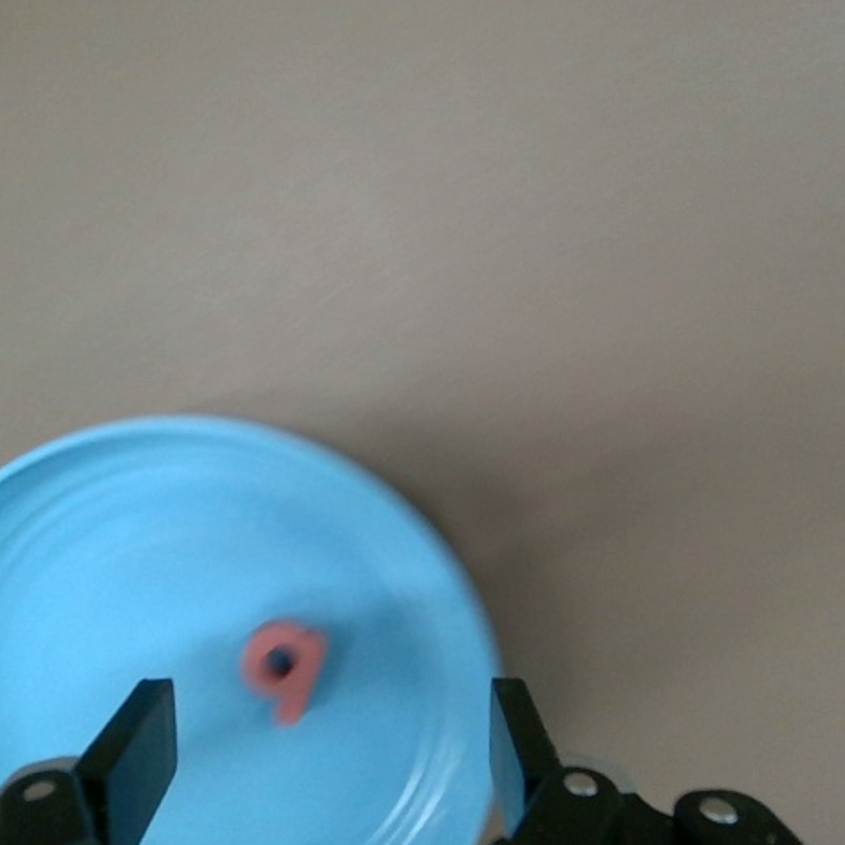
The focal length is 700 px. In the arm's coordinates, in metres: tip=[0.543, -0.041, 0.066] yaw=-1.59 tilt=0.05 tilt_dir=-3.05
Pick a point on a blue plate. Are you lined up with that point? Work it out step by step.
Blue plate: pixel (47, 578)
Going straight down, the gripper lands at: (343, 603)
Gap right in the image ≈ -0.097 m
Gap up in the image ≈ 0.010 m
Image right, in the arm's axes = (cos(yaw), sin(yaw)) = (cos(-1.59), sin(-1.59)) = (-0.019, -1.000)
Image up, in the arm's axes = (-sin(yaw), cos(yaw)) = (1.000, -0.019)
Move = gap right × image right + gap up × image up = -0.097 × (-0.019, -1.000) + 0.010 × (1.000, -0.019) = (0.012, 0.097) m
Goal = tip + move = (0.543, -0.041) + (0.012, 0.097) = (0.555, 0.056) m
Length of the move = √(0.012² + 0.097²) = 0.098 m
Lined up (within 0.02 m)? 0.098 ≥ 0.02, so no
